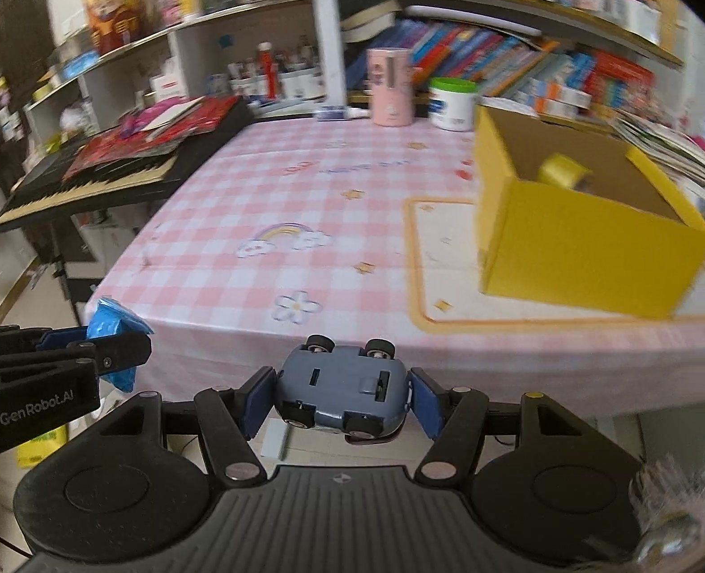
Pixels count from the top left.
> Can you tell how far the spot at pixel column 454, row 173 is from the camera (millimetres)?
468 mm.
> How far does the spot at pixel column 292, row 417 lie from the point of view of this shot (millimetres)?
124 mm.
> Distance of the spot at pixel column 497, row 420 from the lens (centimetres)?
8.3 cm.
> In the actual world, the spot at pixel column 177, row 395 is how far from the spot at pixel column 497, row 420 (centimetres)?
39.6 cm.
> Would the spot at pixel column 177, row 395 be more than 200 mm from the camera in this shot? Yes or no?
Yes.
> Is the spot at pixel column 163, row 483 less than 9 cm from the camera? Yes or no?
Yes.
